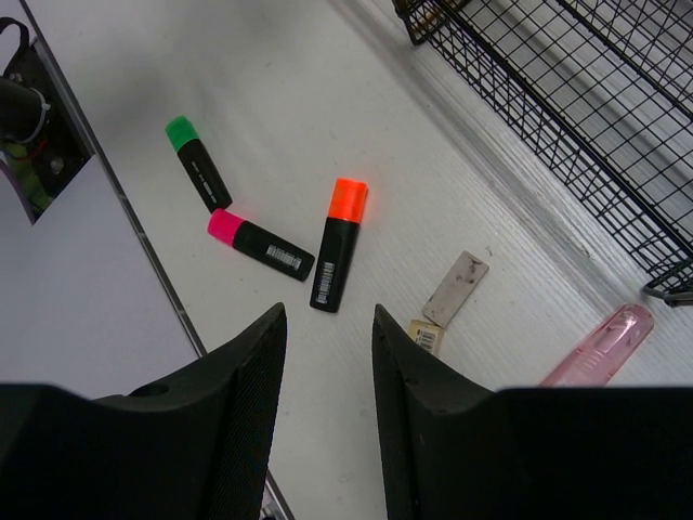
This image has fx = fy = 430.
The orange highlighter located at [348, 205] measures 1.0 in across.
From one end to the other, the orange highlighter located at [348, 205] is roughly 4.1 in.
